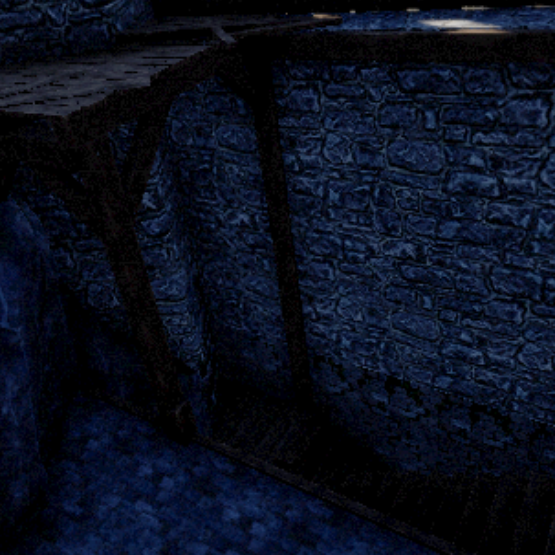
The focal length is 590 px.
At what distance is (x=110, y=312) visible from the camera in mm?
10761

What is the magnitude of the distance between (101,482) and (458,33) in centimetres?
748

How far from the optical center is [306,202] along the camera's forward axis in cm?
948

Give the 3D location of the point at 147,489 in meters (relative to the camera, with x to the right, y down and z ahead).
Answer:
(-1.80, 2.90, 8.11)

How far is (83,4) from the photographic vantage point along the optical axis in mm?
7722

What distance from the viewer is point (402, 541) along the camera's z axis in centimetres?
713

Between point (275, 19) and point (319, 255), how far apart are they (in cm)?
386

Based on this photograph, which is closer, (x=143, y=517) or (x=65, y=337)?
(x=143, y=517)

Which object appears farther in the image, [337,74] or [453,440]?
[453,440]

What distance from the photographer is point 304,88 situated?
833cm

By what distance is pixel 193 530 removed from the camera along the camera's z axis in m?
7.54

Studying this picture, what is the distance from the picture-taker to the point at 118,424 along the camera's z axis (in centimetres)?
916

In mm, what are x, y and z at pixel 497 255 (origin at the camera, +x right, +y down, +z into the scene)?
(3037, -322, 8264)

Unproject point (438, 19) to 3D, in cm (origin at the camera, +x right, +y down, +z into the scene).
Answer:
(201, -325, 731)

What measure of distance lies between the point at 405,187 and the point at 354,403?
4.99 metres

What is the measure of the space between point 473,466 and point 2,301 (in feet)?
27.8

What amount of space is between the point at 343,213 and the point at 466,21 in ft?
10.7

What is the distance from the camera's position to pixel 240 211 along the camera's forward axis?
34.0ft

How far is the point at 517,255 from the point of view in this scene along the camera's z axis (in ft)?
26.6

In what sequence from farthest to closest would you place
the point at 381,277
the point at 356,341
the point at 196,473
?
the point at 356,341, the point at 381,277, the point at 196,473

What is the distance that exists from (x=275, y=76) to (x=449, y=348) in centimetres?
510

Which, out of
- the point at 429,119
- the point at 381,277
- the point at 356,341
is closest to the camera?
the point at 429,119
